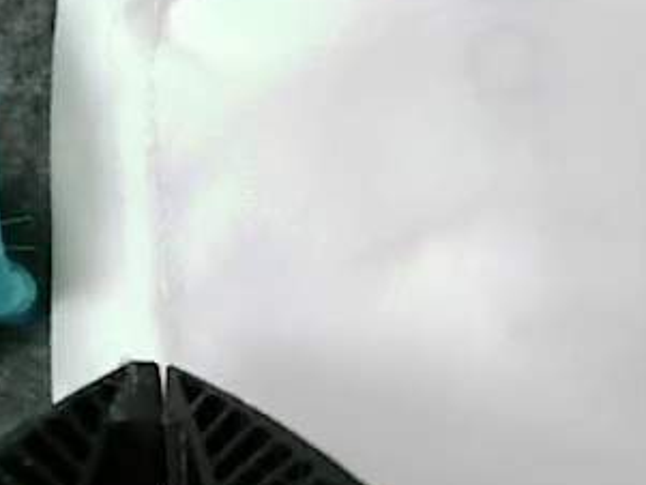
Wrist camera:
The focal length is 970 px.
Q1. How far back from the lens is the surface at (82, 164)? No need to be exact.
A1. 16 cm

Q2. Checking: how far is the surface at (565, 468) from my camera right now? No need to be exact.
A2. 15 cm

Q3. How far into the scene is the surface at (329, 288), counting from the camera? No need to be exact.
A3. 16 cm

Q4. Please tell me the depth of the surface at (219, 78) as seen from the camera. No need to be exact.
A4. 16 cm

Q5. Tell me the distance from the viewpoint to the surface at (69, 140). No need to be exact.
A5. 16 cm

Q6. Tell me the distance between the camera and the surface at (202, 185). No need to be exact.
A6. 16 cm

